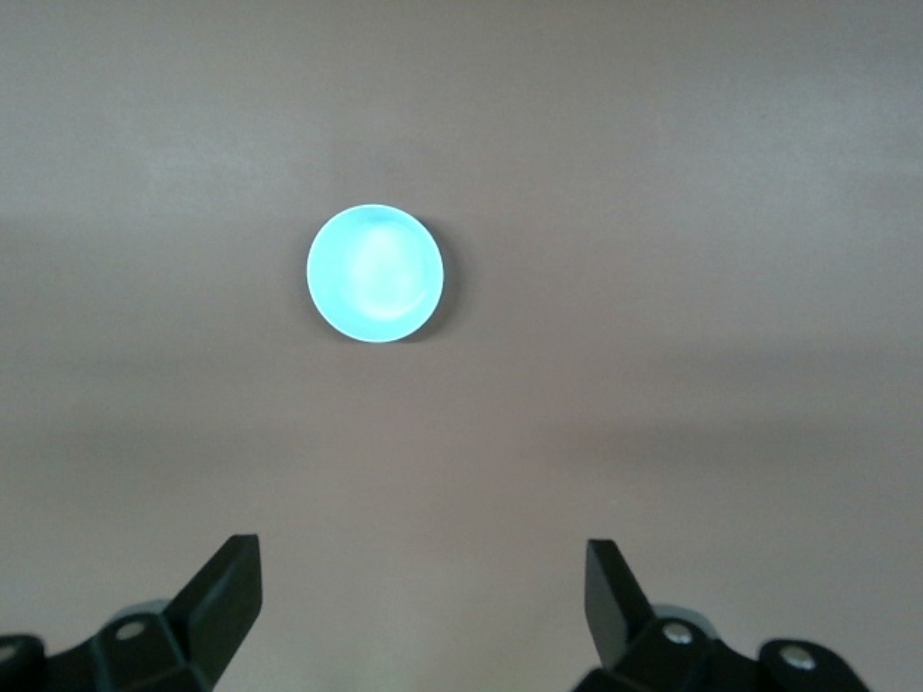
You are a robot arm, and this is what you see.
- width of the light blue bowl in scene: 0.122 metres
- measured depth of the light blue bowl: 0.525 metres
